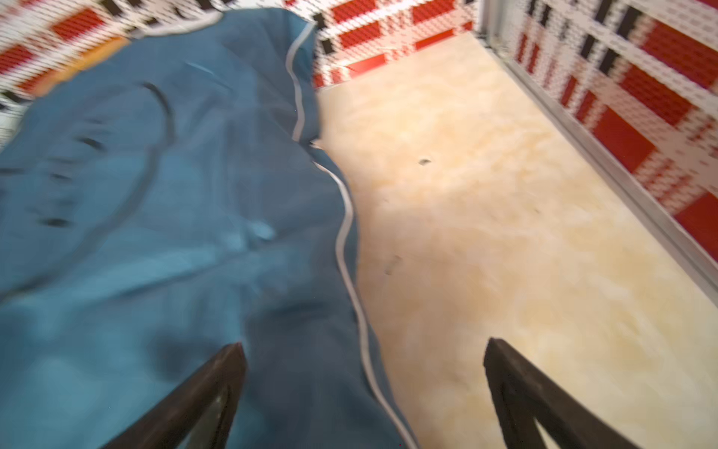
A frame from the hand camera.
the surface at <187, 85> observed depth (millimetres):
245
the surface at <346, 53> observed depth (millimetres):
416
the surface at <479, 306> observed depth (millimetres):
205
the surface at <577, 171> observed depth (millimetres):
247
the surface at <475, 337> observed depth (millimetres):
196
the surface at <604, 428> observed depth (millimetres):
58
